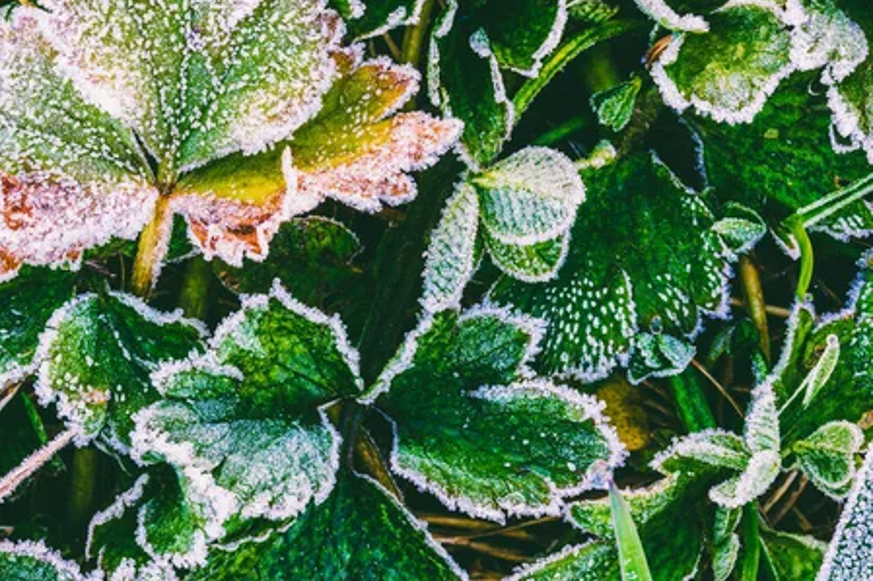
depth of the light green leaf at (488,418) = 18.8 cm
spatial distance the light green leaf at (488,418) to the plant stem at (570,55) = 4.2 cm
the plant stem at (570,55) range from camera = 20.1 cm
depth at point (615,140) = 20.6 cm
viewer distance to point (593,63) = 21.1 cm
